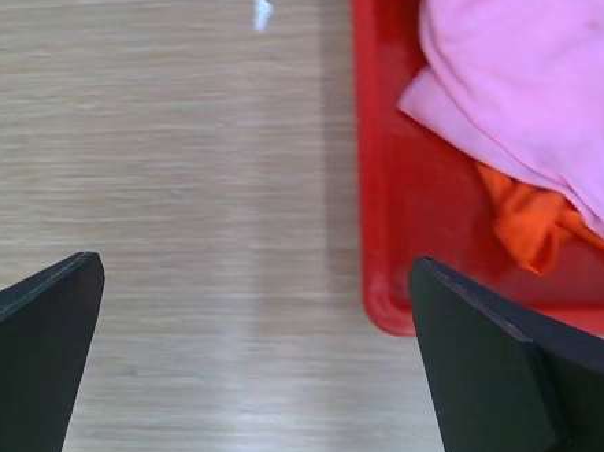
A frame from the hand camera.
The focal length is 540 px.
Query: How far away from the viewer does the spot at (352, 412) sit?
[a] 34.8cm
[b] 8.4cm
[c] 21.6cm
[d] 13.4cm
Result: [a]
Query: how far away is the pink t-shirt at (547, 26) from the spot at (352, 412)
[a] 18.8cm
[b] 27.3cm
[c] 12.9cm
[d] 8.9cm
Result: [b]
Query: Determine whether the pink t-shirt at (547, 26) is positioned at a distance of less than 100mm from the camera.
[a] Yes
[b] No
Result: [b]
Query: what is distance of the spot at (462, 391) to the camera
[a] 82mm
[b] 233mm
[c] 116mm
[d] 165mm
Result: [c]
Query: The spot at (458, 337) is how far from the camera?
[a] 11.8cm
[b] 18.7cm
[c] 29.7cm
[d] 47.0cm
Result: [a]
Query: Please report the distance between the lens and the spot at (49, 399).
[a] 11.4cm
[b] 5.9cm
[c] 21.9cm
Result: [a]
